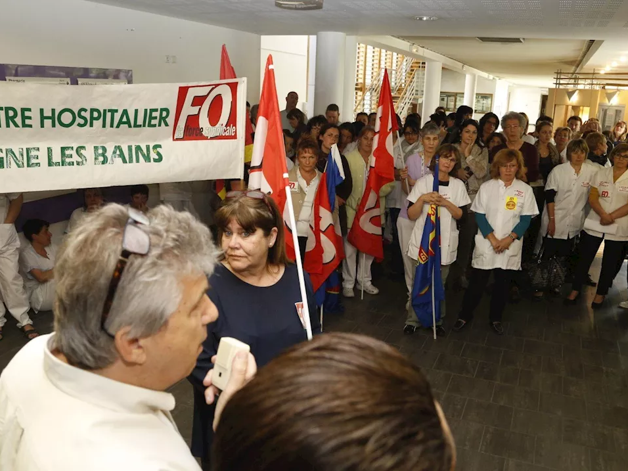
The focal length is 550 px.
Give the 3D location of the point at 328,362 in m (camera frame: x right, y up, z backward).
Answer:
(0.02, -0.18, -0.77)

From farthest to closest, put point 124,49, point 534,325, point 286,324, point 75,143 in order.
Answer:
point 124,49 → point 534,325 → point 75,143 → point 286,324

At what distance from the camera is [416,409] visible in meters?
0.75

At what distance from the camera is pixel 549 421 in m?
3.80

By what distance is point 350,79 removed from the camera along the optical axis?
1028 centimetres

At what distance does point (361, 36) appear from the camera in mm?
10234

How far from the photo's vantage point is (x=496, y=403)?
402cm

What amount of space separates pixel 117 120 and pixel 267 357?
3454mm

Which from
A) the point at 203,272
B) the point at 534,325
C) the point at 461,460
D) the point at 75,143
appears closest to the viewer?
the point at 203,272

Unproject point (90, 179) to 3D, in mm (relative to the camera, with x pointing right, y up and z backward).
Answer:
(-1946, 491, -4752)

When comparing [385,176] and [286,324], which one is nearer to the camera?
[286,324]

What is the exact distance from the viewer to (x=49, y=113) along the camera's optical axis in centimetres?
451

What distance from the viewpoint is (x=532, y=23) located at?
7.13 meters

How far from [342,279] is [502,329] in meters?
2.05

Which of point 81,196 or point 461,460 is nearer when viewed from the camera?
point 461,460

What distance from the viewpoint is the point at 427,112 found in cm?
1796

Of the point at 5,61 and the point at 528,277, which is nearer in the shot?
the point at 5,61

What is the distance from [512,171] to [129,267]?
438 cm

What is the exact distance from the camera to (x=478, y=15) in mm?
6677

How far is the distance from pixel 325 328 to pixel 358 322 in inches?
14.6

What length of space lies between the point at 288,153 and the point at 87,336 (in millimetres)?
5613

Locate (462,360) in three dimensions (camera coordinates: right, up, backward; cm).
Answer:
(128, -108, -470)

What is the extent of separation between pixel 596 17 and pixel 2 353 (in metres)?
7.15
